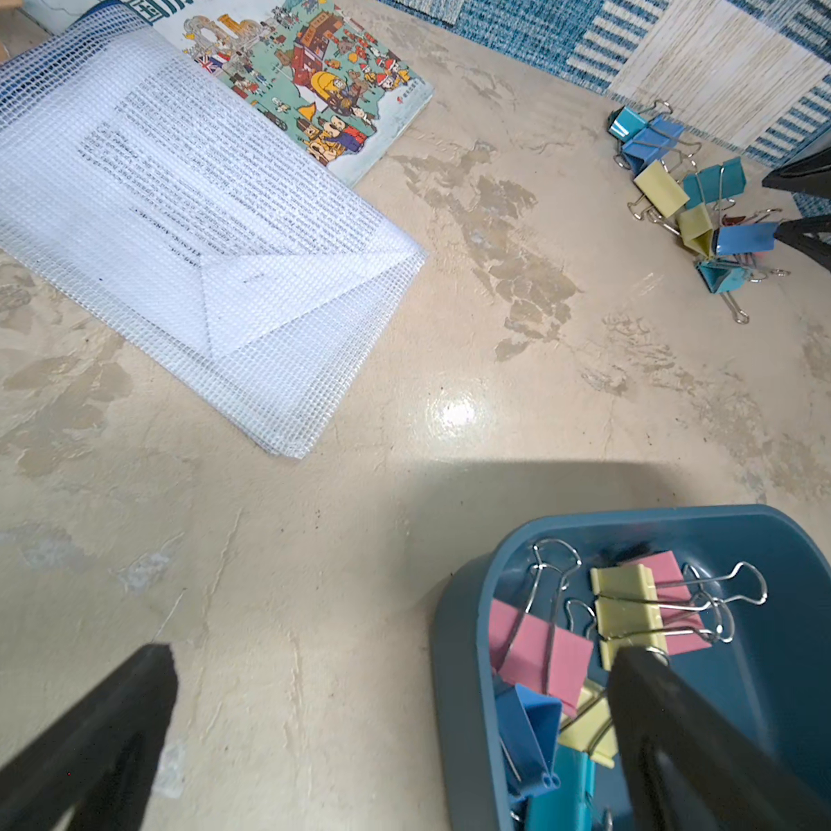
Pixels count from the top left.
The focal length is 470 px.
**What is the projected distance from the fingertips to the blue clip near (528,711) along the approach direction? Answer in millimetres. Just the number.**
60

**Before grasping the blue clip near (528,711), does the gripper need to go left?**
no

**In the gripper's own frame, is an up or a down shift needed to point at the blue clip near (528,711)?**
down

